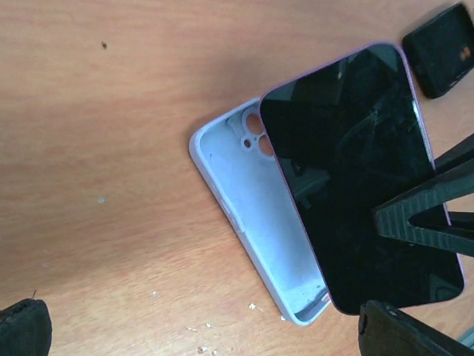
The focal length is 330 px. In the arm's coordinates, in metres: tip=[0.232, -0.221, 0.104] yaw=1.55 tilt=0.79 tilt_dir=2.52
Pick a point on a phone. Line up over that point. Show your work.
Phone: at (357, 187)
Spot straight below the gripper: (115, 291)
Offset right in the picture ≈ 0.105 m
Offset up in the picture ≈ 0.055 m
Picture right, in the arm's axes = (cos(yaw), sin(yaw)) = (cos(1.55), sin(1.55)) = (0.021, 1.000)
Picture up, in the arm's axes = (-sin(yaw), cos(yaw)) = (-1.000, 0.021)
Move = offset right × picture right + offset up × picture up = 0.105 × (0.021, 1.000) + 0.055 × (-1.000, 0.021) = (-0.053, 0.106) m
New position = tip + move = (0.232, -0.221) + (-0.053, 0.106) = (0.179, -0.115) m
Length of the move = √((-0.053)² + 0.106²) = 0.119 m
Already lined up (within 0.02 m)? 0.119 ≥ 0.02, so no
